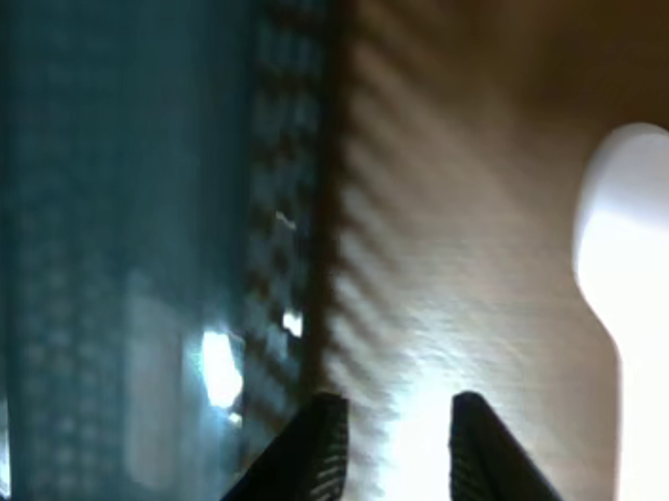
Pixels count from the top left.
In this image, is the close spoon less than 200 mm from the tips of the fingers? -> Yes.
